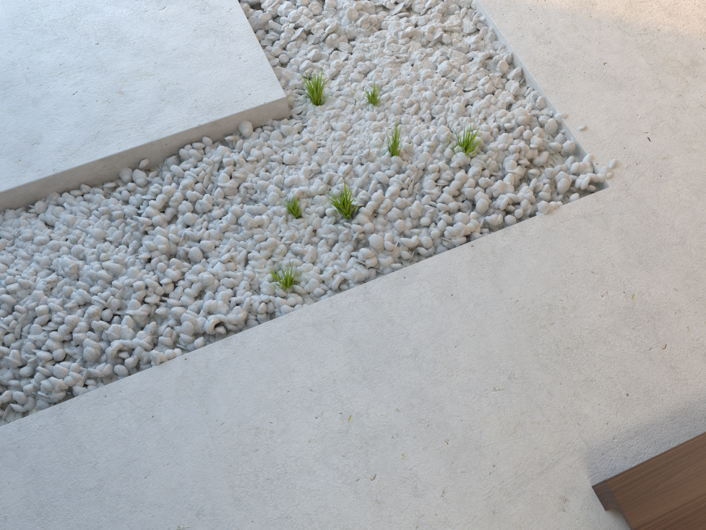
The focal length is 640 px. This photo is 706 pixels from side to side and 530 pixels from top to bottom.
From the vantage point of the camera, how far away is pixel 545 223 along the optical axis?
2000mm

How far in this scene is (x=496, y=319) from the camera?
6.06 feet

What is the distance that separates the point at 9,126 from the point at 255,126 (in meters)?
0.78

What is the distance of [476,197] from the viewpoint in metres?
2.04

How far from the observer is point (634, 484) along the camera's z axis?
1526mm

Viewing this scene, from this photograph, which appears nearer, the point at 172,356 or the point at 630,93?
the point at 172,356

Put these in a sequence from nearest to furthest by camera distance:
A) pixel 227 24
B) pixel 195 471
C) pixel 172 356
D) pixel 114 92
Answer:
pixel 195 471, pixel 172 356, pixel 114 92, pixel 227 24

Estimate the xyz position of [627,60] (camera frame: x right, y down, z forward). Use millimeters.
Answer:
(970, -718, 2315)

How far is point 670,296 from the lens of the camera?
1.88 meters

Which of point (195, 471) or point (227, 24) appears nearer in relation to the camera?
point (195, 471)

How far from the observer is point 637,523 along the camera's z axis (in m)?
1.48

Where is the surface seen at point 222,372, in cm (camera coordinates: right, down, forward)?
(-37, 30, 177)

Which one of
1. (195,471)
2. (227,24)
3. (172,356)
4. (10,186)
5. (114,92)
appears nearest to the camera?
(195,471)

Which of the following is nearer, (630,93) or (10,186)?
(10,186)

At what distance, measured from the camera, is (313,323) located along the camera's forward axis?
1.84 metres

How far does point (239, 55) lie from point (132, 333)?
40.4 inches

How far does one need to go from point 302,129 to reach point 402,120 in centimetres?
34

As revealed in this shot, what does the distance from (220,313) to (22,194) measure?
29.7 inches

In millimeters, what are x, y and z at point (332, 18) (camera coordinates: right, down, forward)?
(-77, -908, 2455)

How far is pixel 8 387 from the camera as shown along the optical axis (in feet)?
5.94

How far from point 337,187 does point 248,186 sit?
0.93ft

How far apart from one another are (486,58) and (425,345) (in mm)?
1150

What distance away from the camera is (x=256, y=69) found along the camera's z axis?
2.22 m
